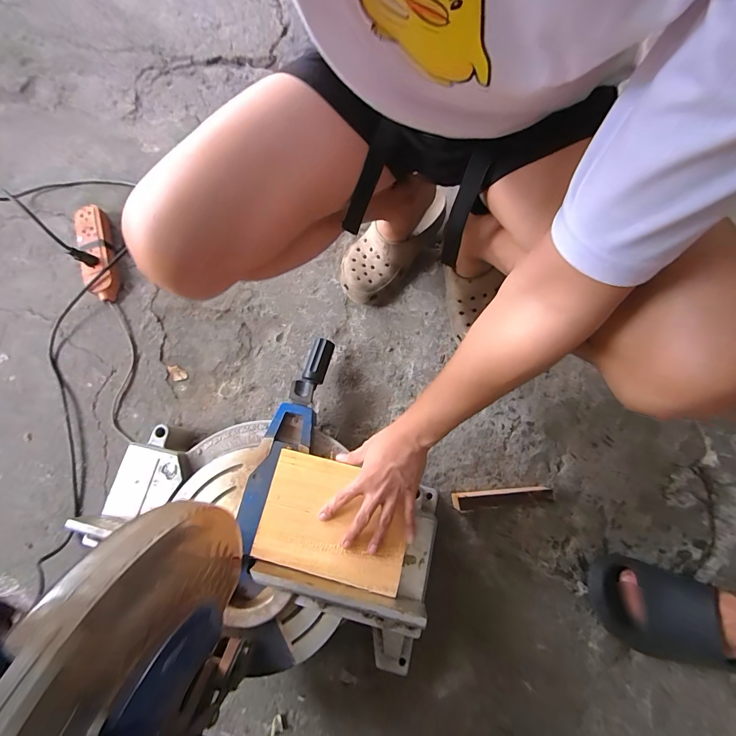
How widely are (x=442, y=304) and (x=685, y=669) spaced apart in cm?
65.7

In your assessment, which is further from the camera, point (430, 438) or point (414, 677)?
point (414, 677)

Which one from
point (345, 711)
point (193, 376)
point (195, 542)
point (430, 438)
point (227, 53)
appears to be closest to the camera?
point (195, 542)

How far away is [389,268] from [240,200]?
360mm

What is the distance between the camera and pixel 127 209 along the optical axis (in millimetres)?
329

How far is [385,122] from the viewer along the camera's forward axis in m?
0.400

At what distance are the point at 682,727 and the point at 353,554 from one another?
51.6 cm

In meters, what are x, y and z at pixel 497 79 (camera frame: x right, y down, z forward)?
(0.081, -0.180, 0.227)

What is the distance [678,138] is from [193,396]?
69.9cm

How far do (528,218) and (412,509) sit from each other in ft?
1.210

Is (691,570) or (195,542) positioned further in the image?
(691,570)

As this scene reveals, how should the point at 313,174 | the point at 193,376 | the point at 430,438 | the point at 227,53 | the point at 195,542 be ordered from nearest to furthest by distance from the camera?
the point at 195,542 → the point at 313,174 → the point at 430,438 → the point at 193,376 → the point at 227,53

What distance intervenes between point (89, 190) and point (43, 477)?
573 mm

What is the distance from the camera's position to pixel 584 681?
1.721ft

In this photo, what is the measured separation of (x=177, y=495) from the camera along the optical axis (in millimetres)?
530

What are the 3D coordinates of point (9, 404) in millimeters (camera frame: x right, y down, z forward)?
(-642, 65, 652)

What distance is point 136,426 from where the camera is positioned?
0.651m

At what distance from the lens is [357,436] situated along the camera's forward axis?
0.629 m

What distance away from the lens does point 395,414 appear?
25.00 inches

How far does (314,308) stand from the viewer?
69.7 cm

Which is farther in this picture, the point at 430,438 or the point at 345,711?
the point at 345,711

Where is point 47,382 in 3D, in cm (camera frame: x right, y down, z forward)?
(-60.0, 2.7, 68.0)

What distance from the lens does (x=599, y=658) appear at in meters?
0.528
